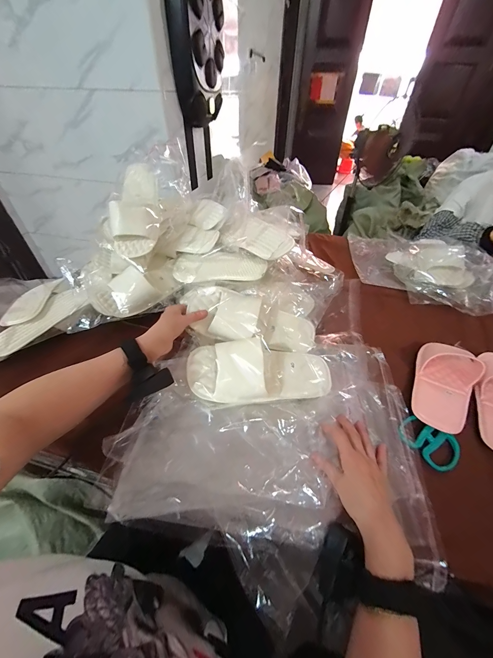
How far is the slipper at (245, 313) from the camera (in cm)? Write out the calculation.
Edge pixels: (180, 301), (315, 331)
Physical size across the line of sight ~ 29.0 cm
Apparent size = sqrt((315 - 180)**2 + (331 - 301)**2) = 138 px
Focal length ~ 250 px
Depth = focal length * physical size / apparent size = 250 * 29.0 / 138 = 52.5 cm
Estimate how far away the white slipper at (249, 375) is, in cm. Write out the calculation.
Edge pixels: (186, 378), (327, 364)
Physical size across the line of sight ~ 26.1 cm
Apparent size = sqrt((327 - 186)**2 + (378 - 364)**2) = 142 px
Depth = focal length * physical size / apparent size = 250 * 26.1 / 142 = 46.0 cm
